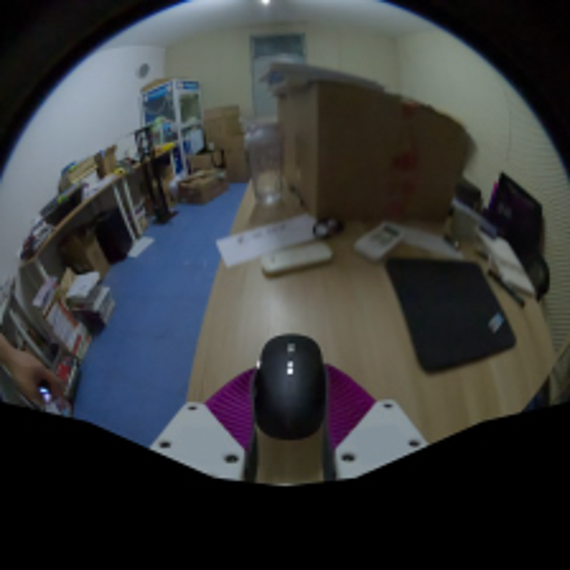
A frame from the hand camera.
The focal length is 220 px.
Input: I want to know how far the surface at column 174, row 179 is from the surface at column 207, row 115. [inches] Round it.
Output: 41 in
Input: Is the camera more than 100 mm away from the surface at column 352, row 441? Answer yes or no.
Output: No
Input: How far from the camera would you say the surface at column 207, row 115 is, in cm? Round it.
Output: 225 cm
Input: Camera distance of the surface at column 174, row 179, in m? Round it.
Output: 2.37 m
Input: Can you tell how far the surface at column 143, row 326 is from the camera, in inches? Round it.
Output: 45 in
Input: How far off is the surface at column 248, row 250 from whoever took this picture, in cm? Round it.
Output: 40 cm
